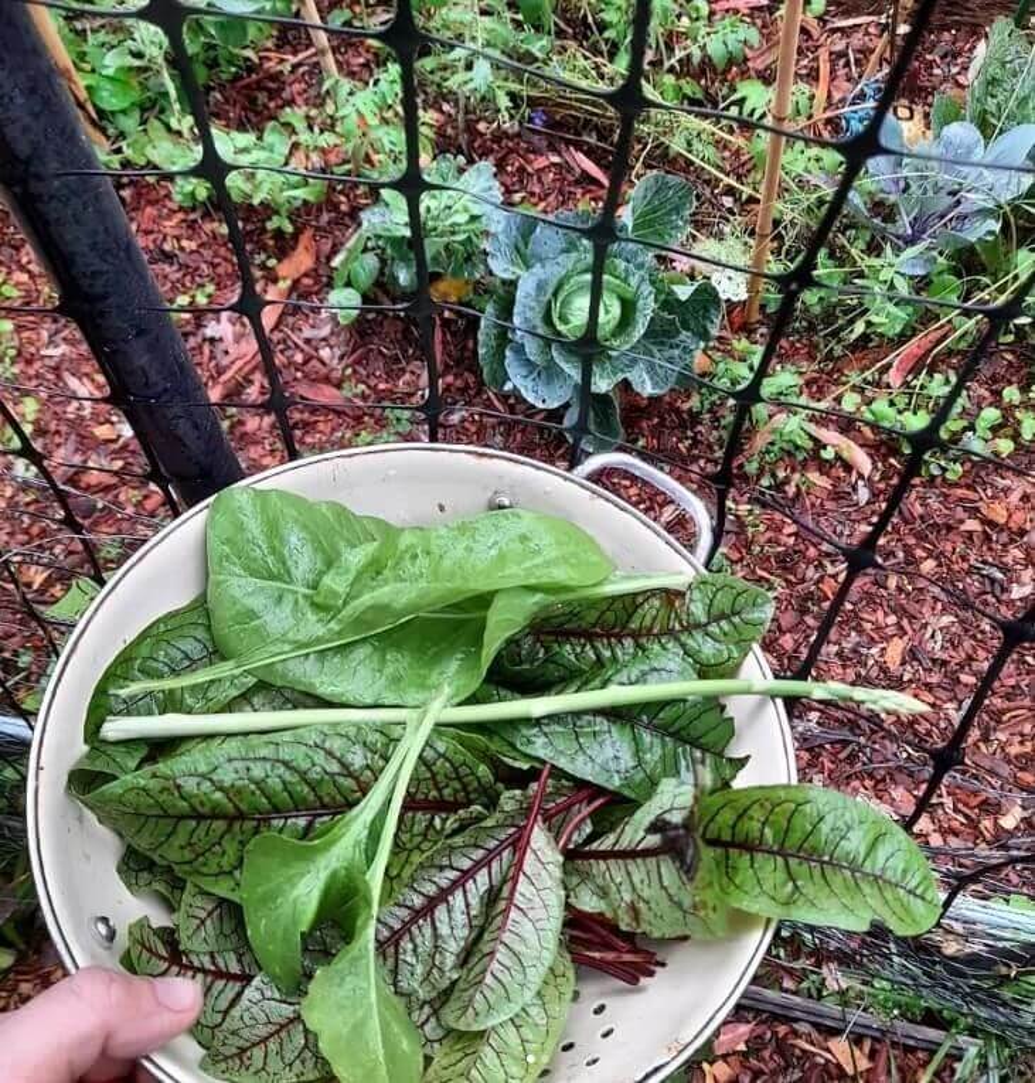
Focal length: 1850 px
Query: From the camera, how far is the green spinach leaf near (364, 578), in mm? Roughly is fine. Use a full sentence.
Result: In this image, the depth of the green spinach leaf near (364, 578) is roughly 612 millimeters.
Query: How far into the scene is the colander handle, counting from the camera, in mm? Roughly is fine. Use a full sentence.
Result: In this image, the depth of the colander handle is roughly 647 millimeters.
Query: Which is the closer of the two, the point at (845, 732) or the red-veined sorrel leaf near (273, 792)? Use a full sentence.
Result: Of the point at (845, 732) and the red-veined sorrel leaf near (273, 792), the camera is closer to the red-veined sorrel leaf near (273, 792).
